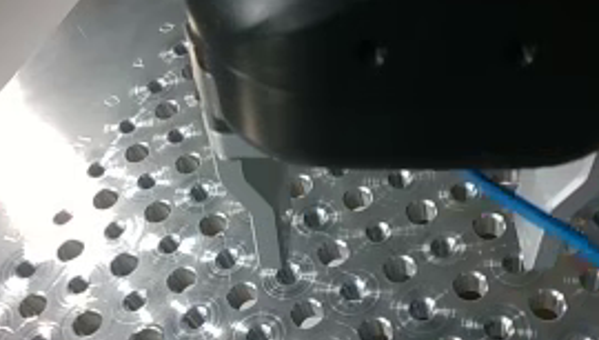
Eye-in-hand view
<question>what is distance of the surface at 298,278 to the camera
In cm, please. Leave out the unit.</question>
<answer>19.1</answer>
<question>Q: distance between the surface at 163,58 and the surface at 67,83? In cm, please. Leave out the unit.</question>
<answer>3.7</answer>
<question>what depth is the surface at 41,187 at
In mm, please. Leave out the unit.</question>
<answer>236</answer>
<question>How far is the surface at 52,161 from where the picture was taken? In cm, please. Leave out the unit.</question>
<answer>24.3</answer>
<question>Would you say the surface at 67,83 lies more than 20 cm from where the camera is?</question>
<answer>yes</answer>
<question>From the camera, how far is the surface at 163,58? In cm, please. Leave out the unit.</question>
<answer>26.6</answer>
